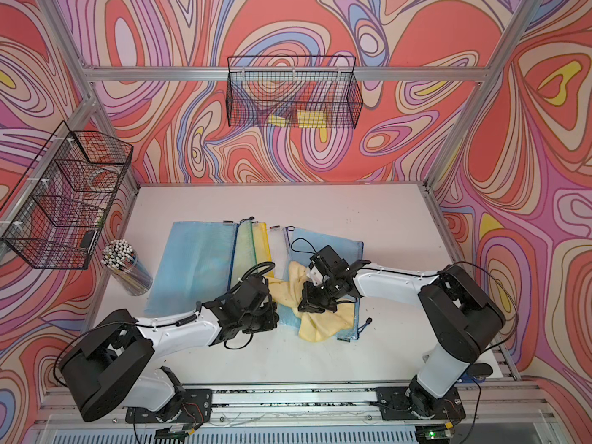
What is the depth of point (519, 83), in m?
0.828
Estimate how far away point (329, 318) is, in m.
0.841
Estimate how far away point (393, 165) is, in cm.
121.5
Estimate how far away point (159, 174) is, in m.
1.235
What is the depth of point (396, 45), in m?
0.883
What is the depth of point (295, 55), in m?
0.905
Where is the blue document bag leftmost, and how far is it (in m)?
(196, 261), 1.013 m
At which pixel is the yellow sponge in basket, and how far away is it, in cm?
(312, 117), 93.2 cm
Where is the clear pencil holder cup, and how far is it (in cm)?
(120, 257), 80.9 cm
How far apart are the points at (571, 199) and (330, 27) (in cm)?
71.3
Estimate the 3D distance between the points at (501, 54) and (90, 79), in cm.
116.8
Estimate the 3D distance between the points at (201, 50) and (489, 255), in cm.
105.7
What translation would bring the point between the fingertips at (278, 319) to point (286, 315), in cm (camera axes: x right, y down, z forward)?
2.4, -0.2, 2.3
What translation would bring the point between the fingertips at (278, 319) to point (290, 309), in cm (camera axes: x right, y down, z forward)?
3.5, -1.7, 3.3
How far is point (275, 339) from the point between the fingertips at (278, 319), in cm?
5.6
